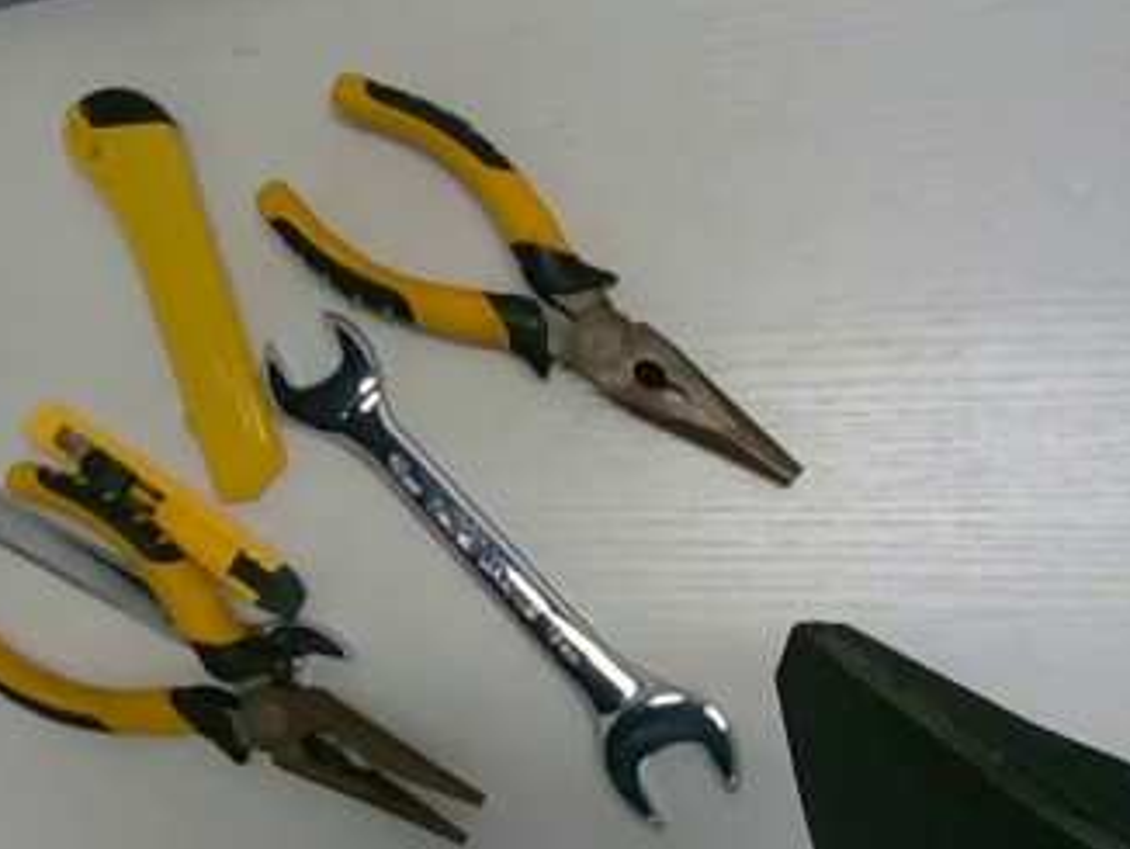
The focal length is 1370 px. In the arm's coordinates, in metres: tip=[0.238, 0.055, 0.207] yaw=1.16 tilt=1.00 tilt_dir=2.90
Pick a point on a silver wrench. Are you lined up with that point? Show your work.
Silver wrench: at (642, 712)
Going straight down, the gripper lands at: (597, 636)
Gap right in the picture ≈ 0.012 m
Gap up in the picture ≈ -0.019 m
Picture right, in the arm's axes = (cos(yaw), sin(yaw)) = (cos(1.16), sin(1.16)) = (0.399, 0.917)
Picture up, in the arm's axes = (-sin(yaw), cos(yaw)) = (-0.917, 0.399)
Move = gap right × picture right + gap up × picture up = 0.012 × (0.399, 0.917) + (-0.019) × (-0.917, 0.399) = (0.022, 0.003) m
Target = tip + move = (0.238, 0.055) + (0.022, 0.003) = (0.260, 0.058) m
Distance to move = √(0.022² + 0.003²) = 0.022 m
Lined up (within 0.02 m)? 0.022 ≥ 0.02, so no
